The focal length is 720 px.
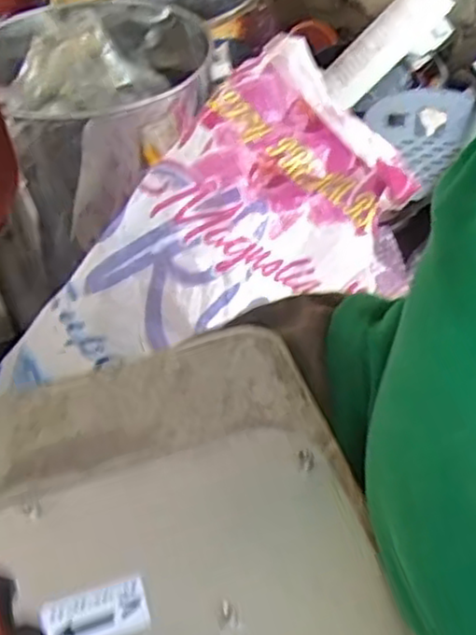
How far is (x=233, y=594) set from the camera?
28.1 cm

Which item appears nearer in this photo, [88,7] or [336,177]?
[336,177]

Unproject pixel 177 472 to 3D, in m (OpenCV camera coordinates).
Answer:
(-0.026, 0.068, 0.317)

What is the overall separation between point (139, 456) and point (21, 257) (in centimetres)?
68.3

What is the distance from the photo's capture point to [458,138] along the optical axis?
98.3 cm

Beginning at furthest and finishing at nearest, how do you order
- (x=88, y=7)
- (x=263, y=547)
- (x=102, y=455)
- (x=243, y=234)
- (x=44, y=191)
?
(x=44, y=191)
(x=88, y=7)
(x=243, y=234)
(x=102, y=455)
(x=263, y=547)

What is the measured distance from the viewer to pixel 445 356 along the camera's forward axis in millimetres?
236

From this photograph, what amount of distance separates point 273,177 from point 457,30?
2.283 feet

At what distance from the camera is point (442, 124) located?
38.39 inches

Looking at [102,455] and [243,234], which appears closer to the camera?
[102,455]

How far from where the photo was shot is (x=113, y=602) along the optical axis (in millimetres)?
279

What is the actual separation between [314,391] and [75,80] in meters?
0.59

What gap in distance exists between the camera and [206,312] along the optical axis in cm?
68.2

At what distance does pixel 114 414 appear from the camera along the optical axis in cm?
34.1

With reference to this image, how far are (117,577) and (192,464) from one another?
0.187 ft

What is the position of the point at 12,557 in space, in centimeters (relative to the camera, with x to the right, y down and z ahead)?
(-9.0, 9.5, 29.3)

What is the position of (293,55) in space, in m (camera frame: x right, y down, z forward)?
(0.051, -0.239, 0.649)

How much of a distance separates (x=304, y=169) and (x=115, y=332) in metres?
0.23

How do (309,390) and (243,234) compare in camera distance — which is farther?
(243,234)

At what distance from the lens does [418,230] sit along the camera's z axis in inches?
42.74

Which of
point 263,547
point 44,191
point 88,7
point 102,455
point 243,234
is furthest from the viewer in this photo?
point 44,191

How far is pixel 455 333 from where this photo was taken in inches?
9.20

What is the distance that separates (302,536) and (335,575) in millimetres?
20
